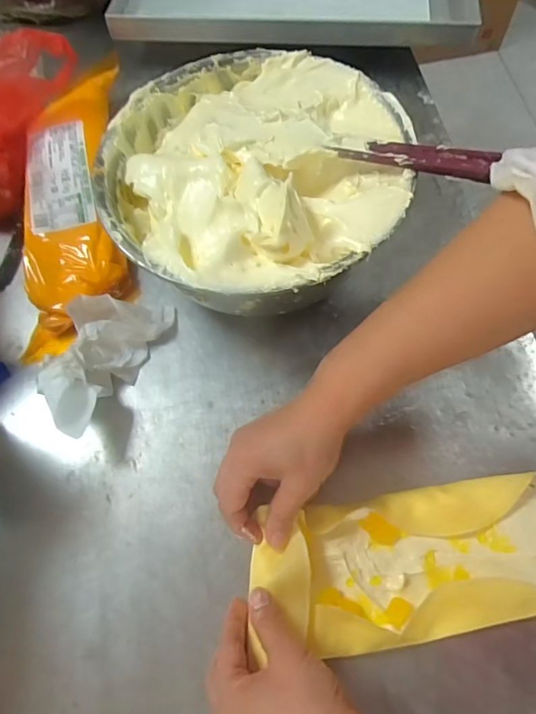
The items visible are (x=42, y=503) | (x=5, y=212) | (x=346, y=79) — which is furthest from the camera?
(x=5, y=212)

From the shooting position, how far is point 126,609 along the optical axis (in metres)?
0.364

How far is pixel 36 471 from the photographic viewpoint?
0.410 m

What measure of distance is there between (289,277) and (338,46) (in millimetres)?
399

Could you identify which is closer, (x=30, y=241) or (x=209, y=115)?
(x=209, y=115)

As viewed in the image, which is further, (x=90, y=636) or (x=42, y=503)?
(x=42, y=503)

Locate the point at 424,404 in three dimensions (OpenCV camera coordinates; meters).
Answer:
(0.136, 0.042, 0.426)

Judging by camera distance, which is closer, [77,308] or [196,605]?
[196,605]

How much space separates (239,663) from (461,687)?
6.30 inches

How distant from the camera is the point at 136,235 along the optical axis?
1.395 feet

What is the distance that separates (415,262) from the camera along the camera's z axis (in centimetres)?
48.4

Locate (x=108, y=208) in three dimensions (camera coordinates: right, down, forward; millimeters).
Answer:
(-128, -119, 392)

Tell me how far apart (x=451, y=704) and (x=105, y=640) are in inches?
9.71

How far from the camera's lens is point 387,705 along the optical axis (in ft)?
1.103

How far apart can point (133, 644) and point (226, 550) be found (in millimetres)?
91

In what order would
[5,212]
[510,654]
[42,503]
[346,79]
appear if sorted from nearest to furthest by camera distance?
[510,654] < [42,503] < [346,79] < [5,212]

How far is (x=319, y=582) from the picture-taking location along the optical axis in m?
0.358

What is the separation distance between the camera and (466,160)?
383 millimetres

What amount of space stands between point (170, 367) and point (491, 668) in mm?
343

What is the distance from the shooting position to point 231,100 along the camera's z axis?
430mm

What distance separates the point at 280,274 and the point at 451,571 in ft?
0.835

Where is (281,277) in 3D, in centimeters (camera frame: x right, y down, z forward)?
(1.0, -5.8, 35.7)

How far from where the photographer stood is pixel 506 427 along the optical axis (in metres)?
0.414
